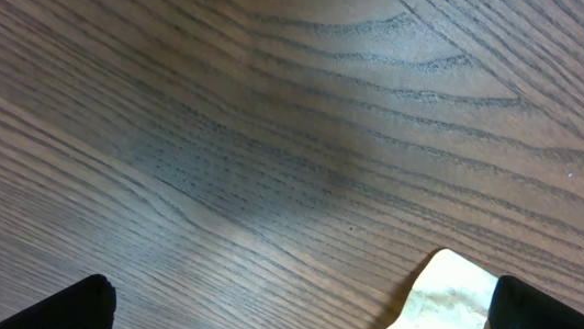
How do point (408,46) and point (311,245) compare, which is closer to the camera?

point (408,46)

Where along the depth axis is point (93,150), counting from the camera?

17 cm

From the viewpoint of this shot, is point (288,67) under 9 cm away? (Y/N)

N

How much is the distance from point (93,150) to point (412,27)?

15 cm

For this image, determine the depth of point (49,30).

15 cm

How far is point (408,46) away from point (49,30)?

15 cm

i need the depth for point (505,63)

15 cm

Depth of point (412,27) from the viewer?

15 cm

